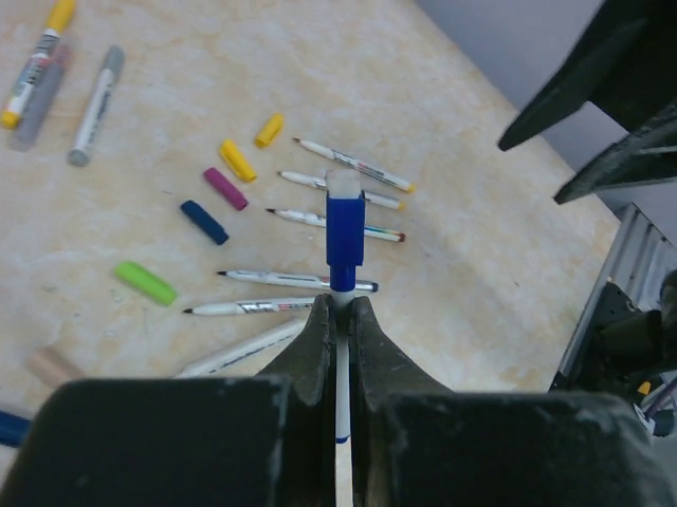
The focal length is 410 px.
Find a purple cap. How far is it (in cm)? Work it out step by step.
Position in the image: (217, 180)
Edge pixels: (207, 170), (244, 206)
Size in pixels = √((244 − 207)² + (206 − 170)²) = 52 px
Real size ≈ 4.2 cm
Distance from the camera = focal length × real size / size in pixels = 410 × 4.2 / 52 = 33.1 cm
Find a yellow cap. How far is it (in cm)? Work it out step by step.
Position in the image: (229, 152)
Edge pixels: (223, 143), (251, 181)
Size in pixels = √((251 − 223)² + (181 − 143)²) = 47 px
Real size ≈ 4.0 cm
Distance from the camera = focal length × real size / size in pixels = 410 × 4.0 / 47 = 34.9 cm
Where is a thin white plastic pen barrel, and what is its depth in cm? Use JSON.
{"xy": [90, 124], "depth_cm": 30.7}
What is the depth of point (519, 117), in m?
0.20
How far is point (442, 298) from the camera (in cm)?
39.9
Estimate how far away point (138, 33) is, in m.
0.38
